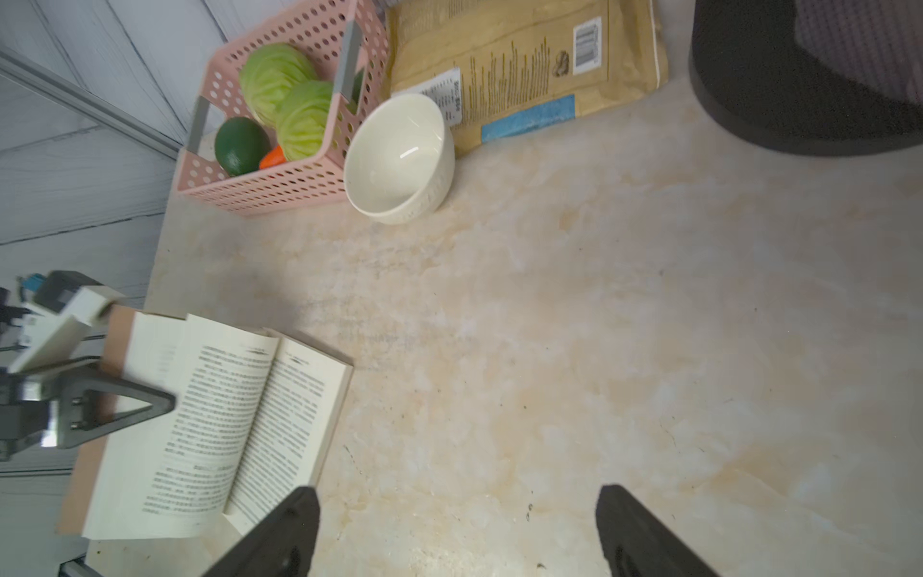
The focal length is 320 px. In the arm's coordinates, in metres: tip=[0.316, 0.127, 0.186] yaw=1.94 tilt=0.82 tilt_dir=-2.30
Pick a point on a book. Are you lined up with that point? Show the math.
Book: pixel (219, 457)
Going straight down, the gripper lands at: (560, 423)
Offset right in the image ~ -0.338 m
Offset up in the image ~ -0.044 m
Image right, in the arm's axes = (cos(yaw), sin(yaw)) = (cos(1.94), sin(1.94)) = (-0.361, 0.933)
Image up, in the arm's axes = (-sin(yaw), cos(yaw)) = (-0.933, -0.361)
Move = offset right * image right + offset up * image up = -0.338 * (-0.361, 0.933) + (-0.044) * (-0.933, -0.361) = (0.163, -0.299) m
New position = tip + move = (0.316, 0.127) + (0.163, -0.299) = (0.479, -0.172) m
Distance to move = sqrt(0.163**2 + (-0.299)**2) = 0.341 m
Lined up (within 0.02 m)? 0.341 >= 0.02, so no
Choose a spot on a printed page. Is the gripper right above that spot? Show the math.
Printed page: pixel (171, 459)
Going straight down, the gripper lands at: (560, 423)
Offset right in the image ~ -0.362 m
Offset up in the image ~ -0.042 m
Image right, in the arm's axes = (cos(yaw), sin(yaw)) = (cos(1.94), sin(1.94)) = (-0.361, 0.933)
Image up, in the arm's axes = (-sin(yaw), cos(yaw)) = (-0.933, -0.361)
Move = offset right * image right + offset up * image up = -0.362 * (-0.361, 0.933) + (-0.042) * (-0.933, -0.361) = (0.170, -0.323) m
New position = tip + move = (0.316, 0.127) + (0.170, -0.323) = (0.486, -0.196) m
Distance to move = sqrt(0.170**2 + (-0.323)**2) = 0.365 m
Lined up (within 0.02 m)? 0.365 >= 0.02, so no
